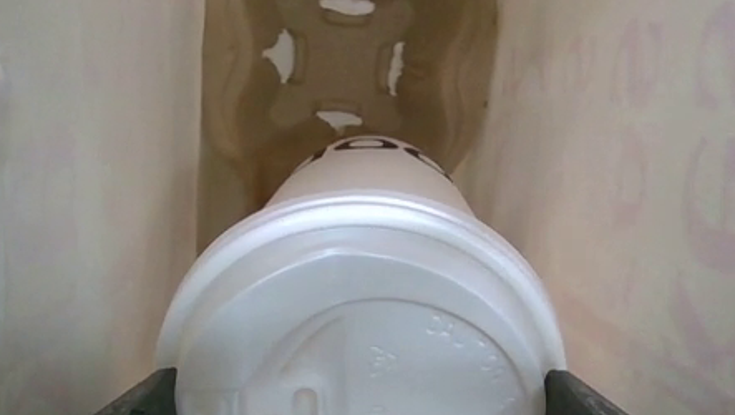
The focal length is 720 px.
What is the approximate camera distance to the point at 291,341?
132 millimetres

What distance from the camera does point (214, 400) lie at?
13.4 centimetres

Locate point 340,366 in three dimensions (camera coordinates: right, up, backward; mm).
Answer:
(-5, -30, -135)

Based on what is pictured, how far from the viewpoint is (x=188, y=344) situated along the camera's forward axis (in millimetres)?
132

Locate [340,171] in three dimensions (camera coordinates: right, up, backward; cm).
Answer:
(-0.6, 0.8, -16.1)

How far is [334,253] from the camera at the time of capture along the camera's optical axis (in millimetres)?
128

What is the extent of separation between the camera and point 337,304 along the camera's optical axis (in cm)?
13.1

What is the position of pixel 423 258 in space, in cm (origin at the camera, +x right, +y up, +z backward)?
(1.0, -0.9, -13.0)

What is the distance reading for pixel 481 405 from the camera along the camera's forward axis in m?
0.135

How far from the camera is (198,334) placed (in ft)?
0.430

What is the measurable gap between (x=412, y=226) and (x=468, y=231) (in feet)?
0.035

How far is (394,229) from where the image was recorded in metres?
0.132

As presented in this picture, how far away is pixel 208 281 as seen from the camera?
13.4 cm
